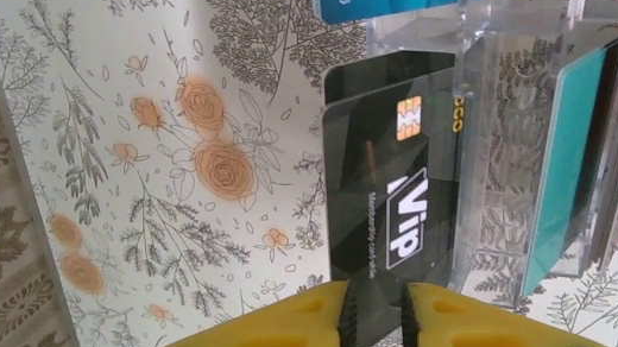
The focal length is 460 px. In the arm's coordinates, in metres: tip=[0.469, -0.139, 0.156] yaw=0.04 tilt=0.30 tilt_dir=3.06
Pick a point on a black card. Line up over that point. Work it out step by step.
Black card: at (389, 170)
Where the gripper would land: (422, 196)
Gap right in the image ≈ -0.008 m
Gap up in the image ≈ 0.012 m
Image right, in the arm's axes = (cos(yaw), sin(yaw)) = (cos(0.04), sin(0.04)) = (0.999, 0.040)
Image up, in the arm's axes = (-sin(yaw), cos(yaw)) = (-0.040, 0.999)
Move = gap right × image right + gap up × image up = -0.008 × (0.999, 0.040) + 0.012 × (-0.040, 0.999) = (-0.008, 0.012) m
Goal = tip + move = (0.469, -0.139) + (-0.008, 0.012) = (0.461, -0.127) m
Distance to move = √((-0.008)² + 0.012²) = 0.014 m
Lined up to begin with (within 0.02 m)? 0.014 < 0.02, so yes
